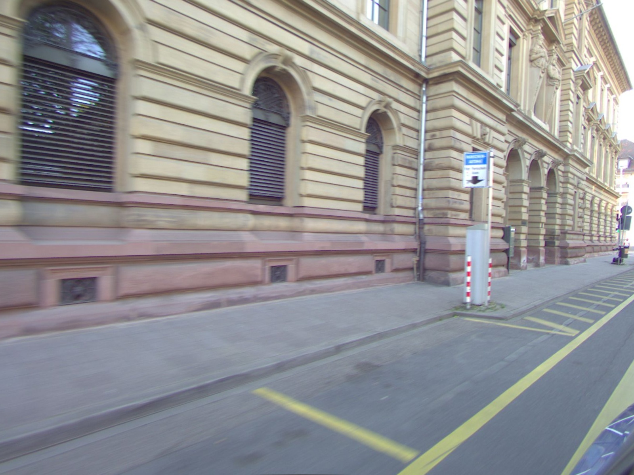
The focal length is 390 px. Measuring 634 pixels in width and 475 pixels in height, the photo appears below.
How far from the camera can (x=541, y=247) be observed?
722 inches

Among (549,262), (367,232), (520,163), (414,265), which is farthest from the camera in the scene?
(549,262)

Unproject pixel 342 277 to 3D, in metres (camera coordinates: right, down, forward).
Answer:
(0.56, 0.85, 8.79)

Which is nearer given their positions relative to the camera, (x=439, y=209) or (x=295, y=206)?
(x=295, y=206)

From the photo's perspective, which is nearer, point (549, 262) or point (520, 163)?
point (520, 163)

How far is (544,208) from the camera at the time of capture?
18432 mm

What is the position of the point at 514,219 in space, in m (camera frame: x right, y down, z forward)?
(8.14, -0.74, 16.61)

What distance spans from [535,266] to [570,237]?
5.26 meters

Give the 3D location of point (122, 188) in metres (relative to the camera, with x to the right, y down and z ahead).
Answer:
(-2.90, -0.70, 5.74)

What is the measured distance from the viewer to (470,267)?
814 centimetres

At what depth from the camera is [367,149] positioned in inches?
406

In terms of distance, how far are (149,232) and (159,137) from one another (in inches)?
53.9

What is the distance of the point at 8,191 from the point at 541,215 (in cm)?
1966

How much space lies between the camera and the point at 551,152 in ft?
61.6

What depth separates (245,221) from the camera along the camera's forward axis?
6856 mm

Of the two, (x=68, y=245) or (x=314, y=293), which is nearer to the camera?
(x=68, y=245)

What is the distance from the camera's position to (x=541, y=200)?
1843 cm

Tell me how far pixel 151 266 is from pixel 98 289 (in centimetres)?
73

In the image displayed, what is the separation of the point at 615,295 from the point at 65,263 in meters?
12.3

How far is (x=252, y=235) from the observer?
274 inches

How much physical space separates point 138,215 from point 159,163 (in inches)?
31.5

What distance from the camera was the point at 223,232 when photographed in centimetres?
655

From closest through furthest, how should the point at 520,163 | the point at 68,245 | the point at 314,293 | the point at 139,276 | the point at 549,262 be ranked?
the point at 68,245 → the point at 139,276 → the point at 314,293 → the point at 520,163 → the point at 549,262
